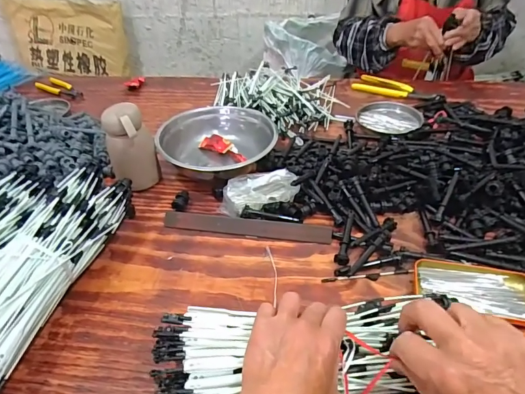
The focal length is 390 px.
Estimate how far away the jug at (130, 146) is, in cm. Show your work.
Opposite edges: (120, 102), (141, 190)
Physical span ≈ 16.1 cm
Span in pixels = sqrt((141 - 120)^2 + (190 - 102)^2) = 90 px
Distance = focal length * physical span / span in pixels = 390 * 16.1 / 90 = 69.8 cm
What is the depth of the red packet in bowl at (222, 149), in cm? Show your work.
Opposite edges: (200, 143), (246, 159)
Physical span ≈ 9.7 cm
Span in pixels = sqrt((246 - 200)^2 + (159 - 143)^2) = 49 px
Distance = focal length * physical span / span in pixels = 390 * 9.7 / 49 = 77.2 cm
